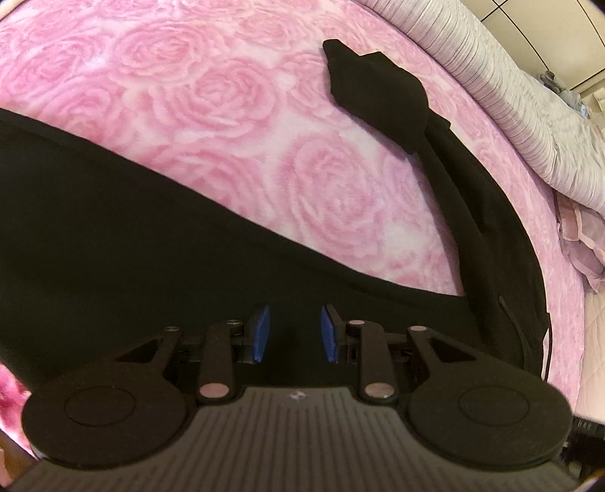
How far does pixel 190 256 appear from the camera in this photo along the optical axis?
0.599ft

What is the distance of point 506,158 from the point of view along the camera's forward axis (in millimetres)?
515

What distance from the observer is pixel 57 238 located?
14.3 cm

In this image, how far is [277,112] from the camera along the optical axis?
25.8 cm

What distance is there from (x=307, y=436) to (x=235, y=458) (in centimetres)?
1.5

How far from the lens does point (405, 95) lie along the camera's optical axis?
299 millimetres

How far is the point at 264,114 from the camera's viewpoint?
0.824 feet

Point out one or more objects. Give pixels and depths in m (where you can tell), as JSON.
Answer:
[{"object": "pale striped quilt", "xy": [529, 110]}, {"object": "pink rose-patterned bed cover", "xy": [235, 98], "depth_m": 0.243}, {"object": "black garment", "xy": [125, 242], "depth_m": 0.165}]

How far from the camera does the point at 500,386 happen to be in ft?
0.168

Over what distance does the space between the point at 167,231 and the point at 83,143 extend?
101mm

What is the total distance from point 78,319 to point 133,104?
0.181 meters

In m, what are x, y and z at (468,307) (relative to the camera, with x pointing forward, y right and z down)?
(0.293, 0.209, 0.080)

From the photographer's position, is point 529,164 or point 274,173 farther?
point 529,164

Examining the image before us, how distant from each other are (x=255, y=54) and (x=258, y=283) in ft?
0.854

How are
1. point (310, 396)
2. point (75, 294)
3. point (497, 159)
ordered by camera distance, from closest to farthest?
1. point (310, 396)
2. point (75, 294)
3. point (497, 159)

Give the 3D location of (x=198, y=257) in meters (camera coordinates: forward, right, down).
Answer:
(0.185, -0.068, 0.011)

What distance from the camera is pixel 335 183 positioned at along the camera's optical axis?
0.263 meters

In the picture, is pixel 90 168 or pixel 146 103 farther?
pixel 146 103
